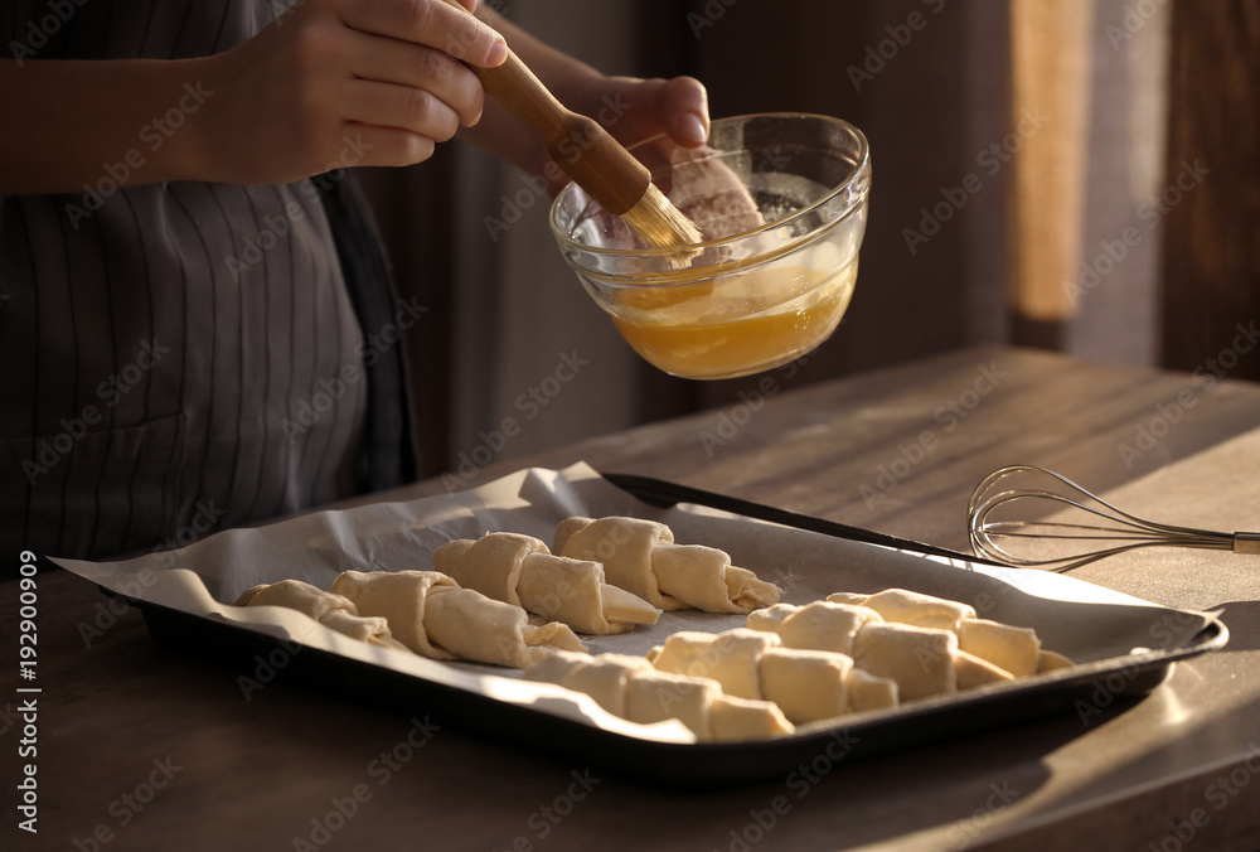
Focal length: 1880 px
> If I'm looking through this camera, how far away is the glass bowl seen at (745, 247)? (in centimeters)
77.3 cm
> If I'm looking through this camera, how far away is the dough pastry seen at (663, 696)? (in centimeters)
65.2 cm
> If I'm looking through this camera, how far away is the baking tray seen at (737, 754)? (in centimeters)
61.8 cm
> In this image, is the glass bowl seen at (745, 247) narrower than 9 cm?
no
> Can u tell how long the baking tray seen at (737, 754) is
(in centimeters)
38.9 cm
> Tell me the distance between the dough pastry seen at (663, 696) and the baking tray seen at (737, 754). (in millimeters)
44 mm
